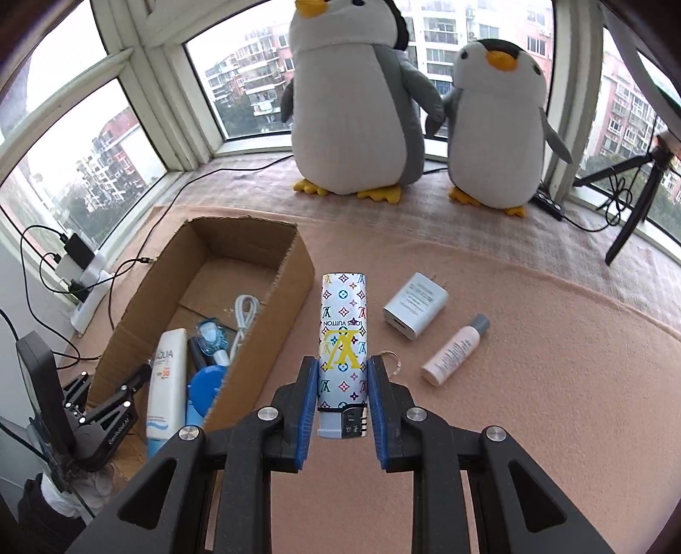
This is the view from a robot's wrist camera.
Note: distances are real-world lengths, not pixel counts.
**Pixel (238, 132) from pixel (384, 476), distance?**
Roughly 65.1 cm in a straight line.

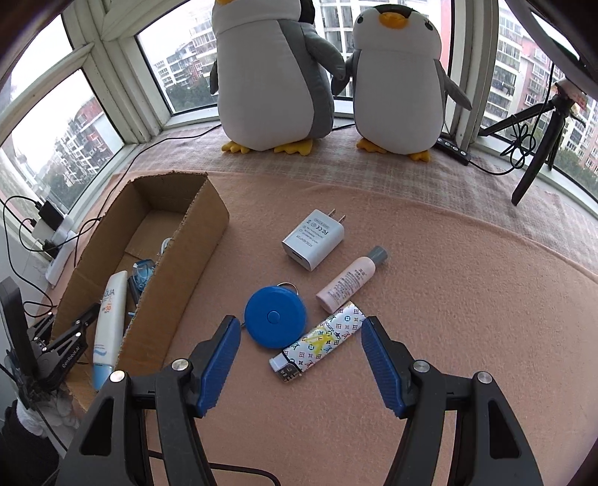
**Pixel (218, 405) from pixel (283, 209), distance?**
Roughly 20.7 cm in a straight line.

